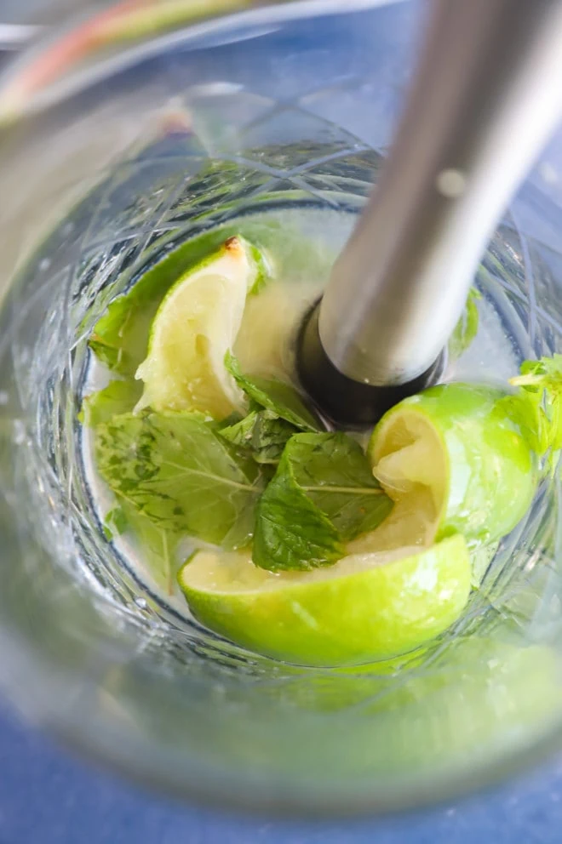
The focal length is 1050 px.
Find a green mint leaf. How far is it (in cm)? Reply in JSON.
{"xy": [147, 299], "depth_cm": 20.4}
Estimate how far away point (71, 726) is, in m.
0.151
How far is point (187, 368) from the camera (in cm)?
19.8
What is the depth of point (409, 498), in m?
0.182
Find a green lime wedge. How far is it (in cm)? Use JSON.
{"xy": [331, 601], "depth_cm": 16.6}
